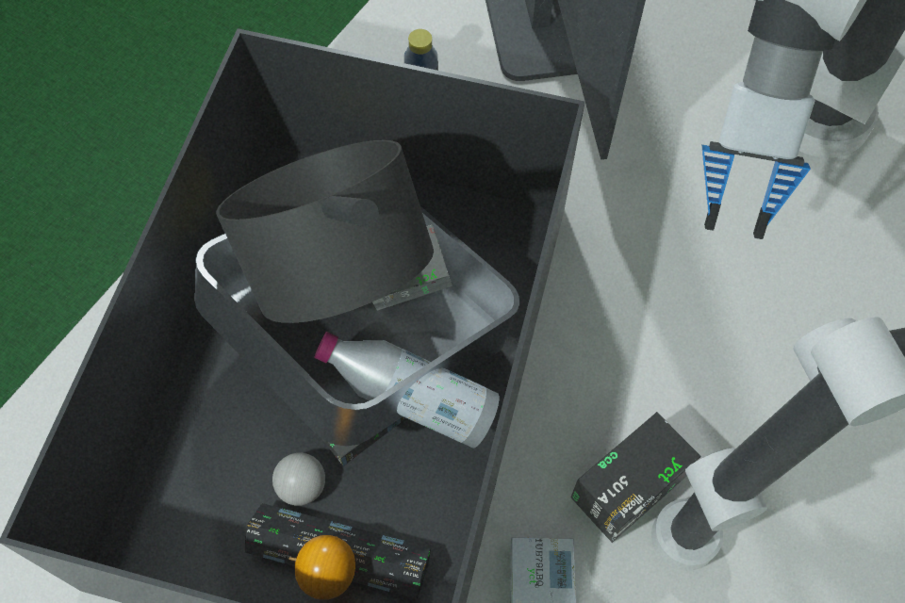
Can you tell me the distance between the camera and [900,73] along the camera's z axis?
1.391 m

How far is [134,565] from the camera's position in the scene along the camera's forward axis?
1083 millimetres

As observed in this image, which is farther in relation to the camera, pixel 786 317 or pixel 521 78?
pixel 521 78

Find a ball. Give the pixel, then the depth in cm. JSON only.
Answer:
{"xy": [299, 479], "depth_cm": 107.0}

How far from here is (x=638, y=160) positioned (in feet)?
4.348

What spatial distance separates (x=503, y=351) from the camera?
1198mm

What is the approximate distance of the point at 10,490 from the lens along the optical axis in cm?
112.3

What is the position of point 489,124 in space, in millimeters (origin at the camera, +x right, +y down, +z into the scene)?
(43, -204, 1167)

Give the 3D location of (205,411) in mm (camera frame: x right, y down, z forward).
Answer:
(-284, 127, 1163)

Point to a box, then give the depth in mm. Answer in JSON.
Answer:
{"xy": [633, 476], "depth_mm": 1061}

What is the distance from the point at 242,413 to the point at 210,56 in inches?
58.03

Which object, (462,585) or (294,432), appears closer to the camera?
(462,585)

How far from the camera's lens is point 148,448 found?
44.98 inches

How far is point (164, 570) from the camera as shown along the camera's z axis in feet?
3.546

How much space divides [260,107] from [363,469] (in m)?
0.469

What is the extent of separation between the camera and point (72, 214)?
7.239 feet

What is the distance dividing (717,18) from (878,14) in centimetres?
37.2

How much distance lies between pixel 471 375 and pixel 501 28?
0.524 metres

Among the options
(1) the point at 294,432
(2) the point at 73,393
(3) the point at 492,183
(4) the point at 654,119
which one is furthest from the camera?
(4) the point at 654,119
